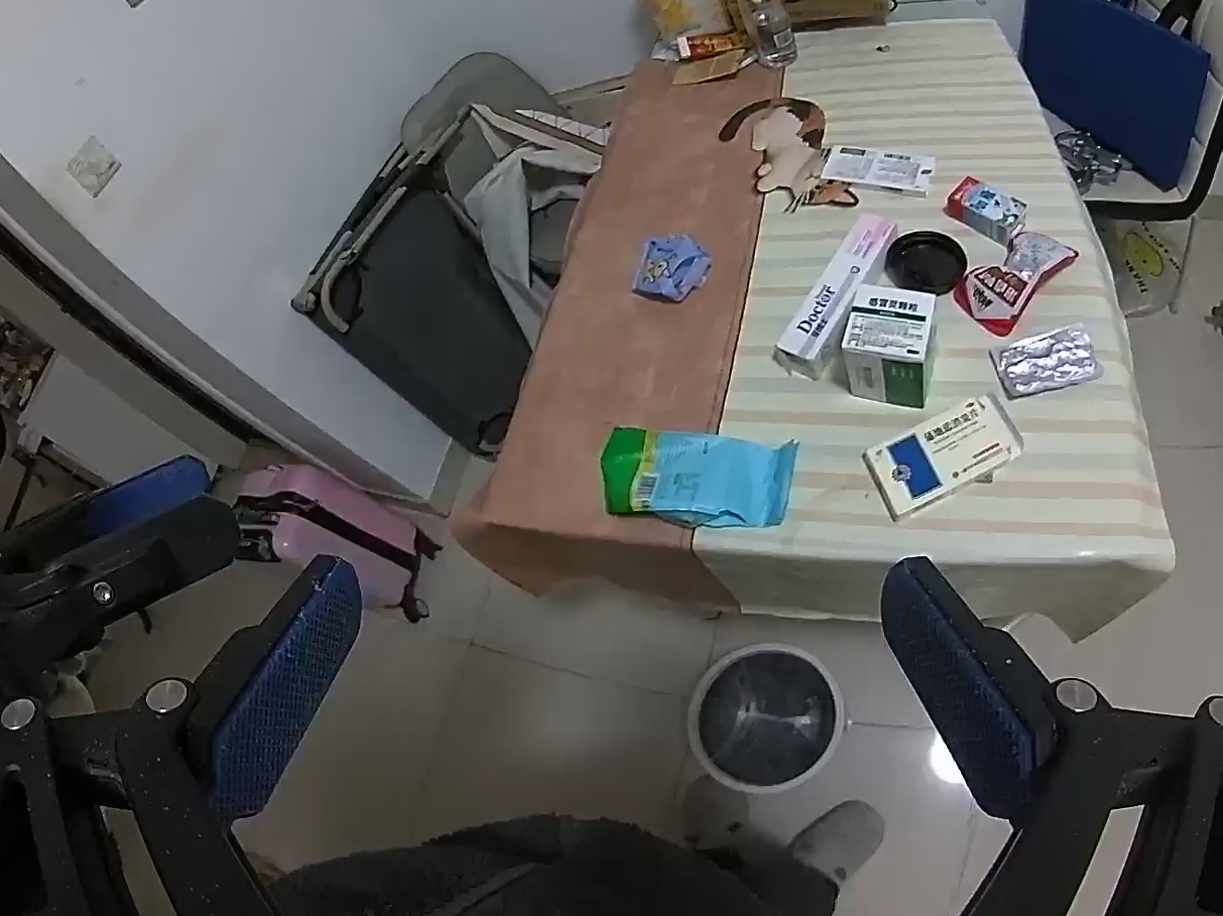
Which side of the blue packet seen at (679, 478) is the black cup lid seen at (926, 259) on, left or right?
right

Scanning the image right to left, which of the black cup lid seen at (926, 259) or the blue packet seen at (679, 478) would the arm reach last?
the blue packet

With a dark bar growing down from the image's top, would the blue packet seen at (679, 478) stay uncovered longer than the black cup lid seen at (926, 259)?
yes

